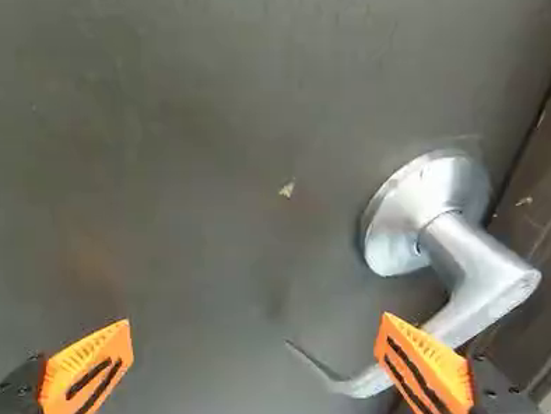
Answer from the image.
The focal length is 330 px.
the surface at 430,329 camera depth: 16 cm.
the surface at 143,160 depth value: 14 cm.
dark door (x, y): 143,112
